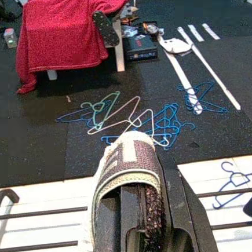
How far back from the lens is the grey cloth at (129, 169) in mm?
76 mm
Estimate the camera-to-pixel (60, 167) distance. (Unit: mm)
992 mm
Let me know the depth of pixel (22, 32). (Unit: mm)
1209 mm
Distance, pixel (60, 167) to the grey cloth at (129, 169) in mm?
970 mm
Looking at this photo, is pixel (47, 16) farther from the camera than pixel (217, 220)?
yes
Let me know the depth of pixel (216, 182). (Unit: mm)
907 mm
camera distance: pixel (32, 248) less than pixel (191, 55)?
yes
